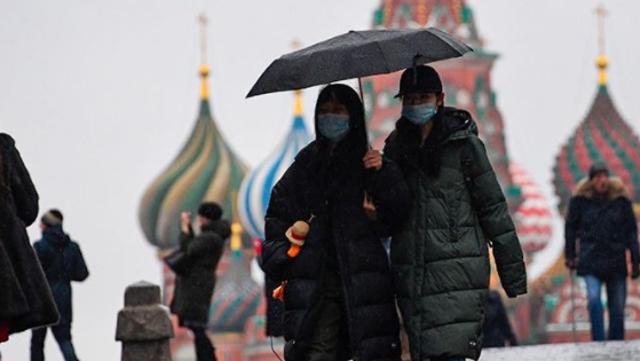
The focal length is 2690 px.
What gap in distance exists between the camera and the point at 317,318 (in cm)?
1058

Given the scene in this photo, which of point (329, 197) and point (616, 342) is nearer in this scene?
point (329, 197)

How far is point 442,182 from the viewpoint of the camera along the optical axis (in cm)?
1069

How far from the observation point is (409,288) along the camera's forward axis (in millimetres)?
10650

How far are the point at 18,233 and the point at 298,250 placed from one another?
1097 millimetres

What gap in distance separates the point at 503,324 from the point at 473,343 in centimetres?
1586

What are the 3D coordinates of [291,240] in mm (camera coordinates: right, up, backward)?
(-112, -233, -10559)

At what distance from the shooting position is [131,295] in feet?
60.2

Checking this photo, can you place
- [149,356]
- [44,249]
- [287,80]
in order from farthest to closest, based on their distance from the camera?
[44,249] → [149,356] → [287,80]

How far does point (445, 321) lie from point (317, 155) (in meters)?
0.83

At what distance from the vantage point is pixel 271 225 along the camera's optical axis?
34.9 feet

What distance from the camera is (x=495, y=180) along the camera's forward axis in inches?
419

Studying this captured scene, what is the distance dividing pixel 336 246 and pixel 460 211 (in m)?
0.53

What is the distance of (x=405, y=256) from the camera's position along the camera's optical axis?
35.0ft

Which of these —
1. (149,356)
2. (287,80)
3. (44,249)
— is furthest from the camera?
(44,249)

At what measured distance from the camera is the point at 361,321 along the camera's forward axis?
34.5 ft

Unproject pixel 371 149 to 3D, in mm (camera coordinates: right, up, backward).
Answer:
(200, 120, -10459)

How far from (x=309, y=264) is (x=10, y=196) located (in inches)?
47.6

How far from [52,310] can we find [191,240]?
11858mm

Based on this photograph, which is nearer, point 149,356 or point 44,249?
point 149,356

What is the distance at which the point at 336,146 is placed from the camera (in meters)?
10.6

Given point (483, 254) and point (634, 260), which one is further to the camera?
point (634, 260)

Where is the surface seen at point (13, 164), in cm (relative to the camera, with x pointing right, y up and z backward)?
(-121, 6, -1062)
